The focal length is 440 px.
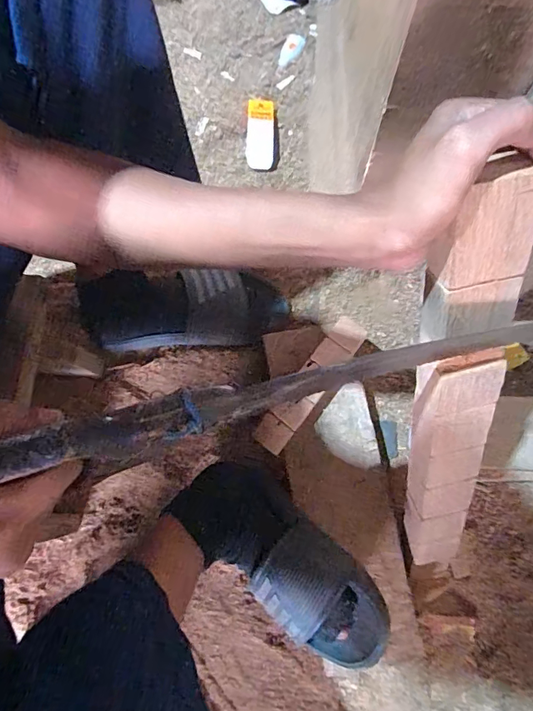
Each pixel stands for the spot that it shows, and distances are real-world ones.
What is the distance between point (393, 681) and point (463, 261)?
0.52 meters

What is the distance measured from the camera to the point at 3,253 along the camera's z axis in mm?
393

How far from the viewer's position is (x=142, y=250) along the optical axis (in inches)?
11.35

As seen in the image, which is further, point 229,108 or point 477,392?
point 229,108

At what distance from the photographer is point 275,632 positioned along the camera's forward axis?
536mm

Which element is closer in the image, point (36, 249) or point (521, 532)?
point (36, 249)

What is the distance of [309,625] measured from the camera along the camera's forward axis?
1.405 ft

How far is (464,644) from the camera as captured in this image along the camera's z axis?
20.32 inches

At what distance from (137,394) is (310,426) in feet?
0.79

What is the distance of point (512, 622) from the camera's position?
52.1 centimetres

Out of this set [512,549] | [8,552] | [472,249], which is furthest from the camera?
[512,549]

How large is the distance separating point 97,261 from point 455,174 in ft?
0.75

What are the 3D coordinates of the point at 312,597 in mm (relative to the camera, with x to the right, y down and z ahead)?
(47, 236, 425)

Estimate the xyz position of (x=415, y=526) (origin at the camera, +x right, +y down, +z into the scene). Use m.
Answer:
(0.159, 0.181, 0.451)

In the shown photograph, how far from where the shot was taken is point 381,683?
0.52 meters

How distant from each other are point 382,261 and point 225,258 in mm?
99

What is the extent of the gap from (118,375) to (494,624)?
22.74 inches

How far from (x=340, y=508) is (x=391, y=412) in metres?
0.15

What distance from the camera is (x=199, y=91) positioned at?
75.0 cm

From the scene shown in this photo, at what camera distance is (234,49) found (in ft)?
2.56

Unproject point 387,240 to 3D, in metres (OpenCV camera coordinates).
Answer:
(0.069, -0.064, 0.241)

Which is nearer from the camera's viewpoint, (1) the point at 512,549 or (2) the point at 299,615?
(2) the point at 299,615

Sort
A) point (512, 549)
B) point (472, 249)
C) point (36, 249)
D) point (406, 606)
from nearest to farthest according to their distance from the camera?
point (472, 249), point (36, 249), point (406, 606), point (512, 549)
